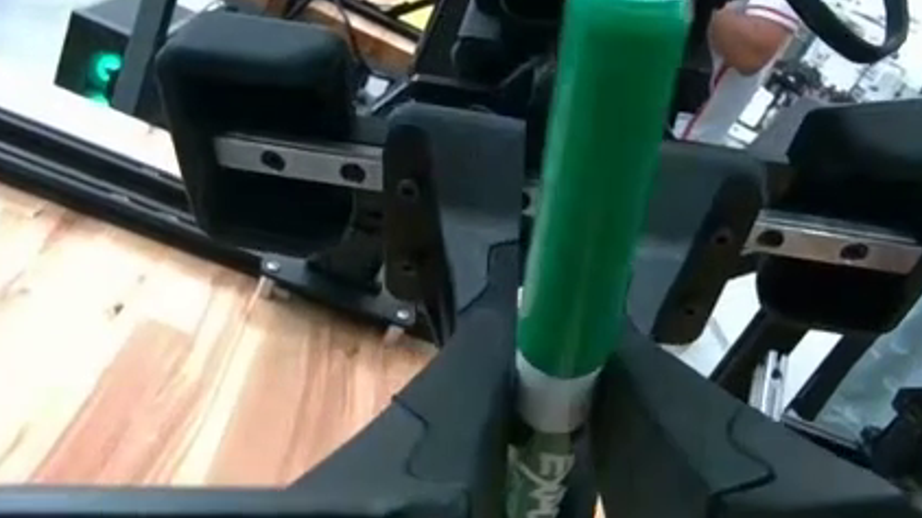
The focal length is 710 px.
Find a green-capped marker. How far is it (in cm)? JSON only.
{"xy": [595, 175], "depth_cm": 7.2}
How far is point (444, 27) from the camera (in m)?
0.508
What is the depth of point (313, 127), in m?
0.173
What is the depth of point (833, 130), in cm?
15.9
